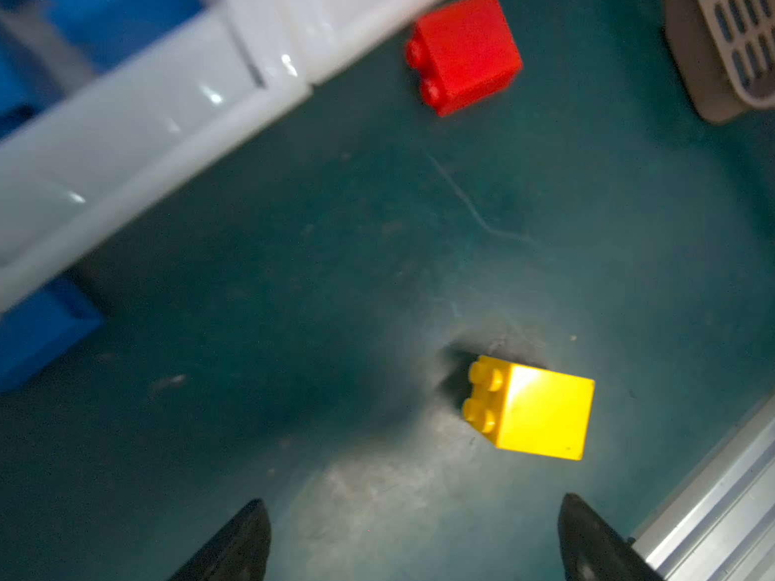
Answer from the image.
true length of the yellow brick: 4.8 cm
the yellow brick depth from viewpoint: 13.0 cm
